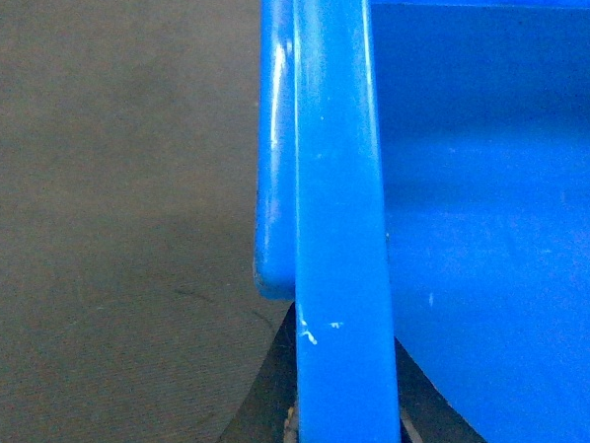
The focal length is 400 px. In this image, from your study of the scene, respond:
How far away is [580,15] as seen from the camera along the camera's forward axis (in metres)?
0.266

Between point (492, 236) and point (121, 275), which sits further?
point (121, 275)

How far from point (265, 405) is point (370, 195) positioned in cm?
4.1

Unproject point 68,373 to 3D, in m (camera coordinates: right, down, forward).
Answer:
(-0.171, 0.115, 0.299)

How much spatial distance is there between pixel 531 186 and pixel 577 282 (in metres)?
0.063

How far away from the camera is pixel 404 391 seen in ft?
0.238

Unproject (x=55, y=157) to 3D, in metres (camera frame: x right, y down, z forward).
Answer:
(-0.258, -0.069, 0.431)

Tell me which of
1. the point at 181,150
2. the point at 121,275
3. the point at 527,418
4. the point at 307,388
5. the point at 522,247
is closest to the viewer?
the point at 307,388

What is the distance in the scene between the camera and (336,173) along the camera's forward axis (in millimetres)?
69

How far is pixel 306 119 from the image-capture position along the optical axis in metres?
0.071

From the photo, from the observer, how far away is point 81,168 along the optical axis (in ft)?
1.394

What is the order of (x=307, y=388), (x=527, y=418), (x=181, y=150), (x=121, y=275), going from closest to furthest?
(x=307, y=388) → (x=527, y=418) → (x=121, y=275) → (x=181, y=150)

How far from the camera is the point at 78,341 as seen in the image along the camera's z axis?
12.37 inches

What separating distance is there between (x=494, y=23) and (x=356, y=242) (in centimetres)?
26.7

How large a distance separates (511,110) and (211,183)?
0.275 metres

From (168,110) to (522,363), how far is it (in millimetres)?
434

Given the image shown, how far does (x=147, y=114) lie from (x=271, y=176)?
440mm

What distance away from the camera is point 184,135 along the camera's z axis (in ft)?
1.492

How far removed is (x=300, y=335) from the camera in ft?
0.228

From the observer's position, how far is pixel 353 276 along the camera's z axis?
0.212 feet

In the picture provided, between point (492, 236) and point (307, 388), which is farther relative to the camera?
point (492, 236)

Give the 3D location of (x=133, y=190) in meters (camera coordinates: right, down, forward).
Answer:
(-0.165, -0.031, 0.408)

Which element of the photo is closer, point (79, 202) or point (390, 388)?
point (390, 388)
